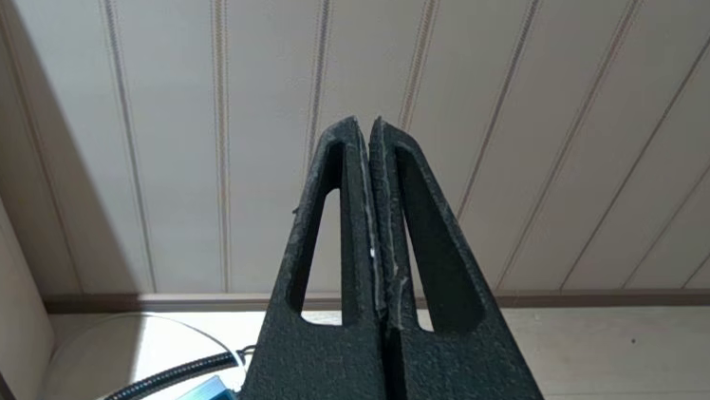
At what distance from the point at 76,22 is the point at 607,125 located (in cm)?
77.1

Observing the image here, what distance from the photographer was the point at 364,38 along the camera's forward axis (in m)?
0.801

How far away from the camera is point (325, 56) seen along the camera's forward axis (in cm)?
81.8

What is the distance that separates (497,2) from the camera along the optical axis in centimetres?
77.1

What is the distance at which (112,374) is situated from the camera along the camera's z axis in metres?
1.114

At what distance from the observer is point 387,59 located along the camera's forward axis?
829 millimetres

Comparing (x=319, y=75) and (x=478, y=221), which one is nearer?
(x=319, y=75)

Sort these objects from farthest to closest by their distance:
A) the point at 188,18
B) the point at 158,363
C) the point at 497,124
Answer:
the point at 158,363 > the point at 497,124 > the point at 188,18

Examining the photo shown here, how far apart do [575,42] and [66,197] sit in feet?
2.653

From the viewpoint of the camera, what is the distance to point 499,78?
2.846 ft

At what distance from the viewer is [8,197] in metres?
0.953

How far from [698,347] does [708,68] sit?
672mm

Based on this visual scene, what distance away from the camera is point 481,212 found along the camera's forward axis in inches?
43.23

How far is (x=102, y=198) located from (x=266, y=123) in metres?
0.320

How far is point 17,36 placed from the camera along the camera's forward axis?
0.744 metres

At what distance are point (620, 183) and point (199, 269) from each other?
763 millimetres

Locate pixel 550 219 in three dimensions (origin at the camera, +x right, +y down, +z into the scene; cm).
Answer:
(34.6, 3.4, 112.6)

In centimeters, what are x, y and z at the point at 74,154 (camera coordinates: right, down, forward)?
(-43.0, -7.0, 90.8)

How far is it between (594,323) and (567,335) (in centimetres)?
7.0

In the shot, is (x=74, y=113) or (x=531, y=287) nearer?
(x=74, y=113)

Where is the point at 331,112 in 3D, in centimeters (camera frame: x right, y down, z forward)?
(-3.5, -12.7, 88.4)

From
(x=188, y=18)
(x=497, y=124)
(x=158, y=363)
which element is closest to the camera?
(x=188, y=18)

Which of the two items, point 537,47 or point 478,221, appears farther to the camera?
point 478,221
